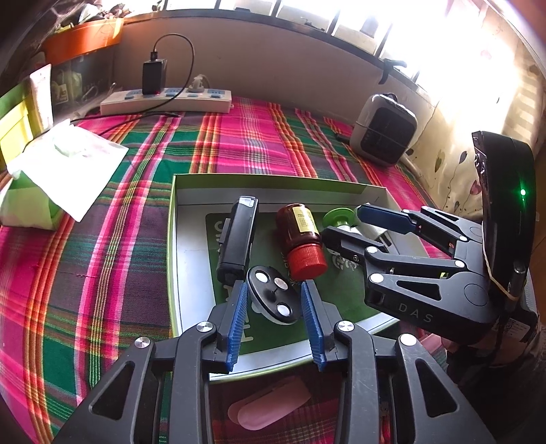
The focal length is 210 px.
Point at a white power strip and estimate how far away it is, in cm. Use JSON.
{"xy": [211, 100], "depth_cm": 30.0}
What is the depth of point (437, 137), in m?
0.44
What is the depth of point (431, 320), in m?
0.08
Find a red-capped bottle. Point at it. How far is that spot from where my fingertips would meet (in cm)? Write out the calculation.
Where the fingertips would meet: at (272, 287), depth: about 13.1 cm
Red-capped bottle: at (296, 229), depth: about 15.6 cm
Ahead = object depth - fingertip depth = 15.6 - 13.1 = 2.5 cm
Right of the fingertips: about 1.8 cm
Down from the fingertips: about -3.7 cm
Straight-line distance = sqrt(ahead^2 + right^2 + down^2) = sqrt(2.5^2 + 1.8^2 + (-3.7)^2) = 4.8 cm
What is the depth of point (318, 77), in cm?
40.7
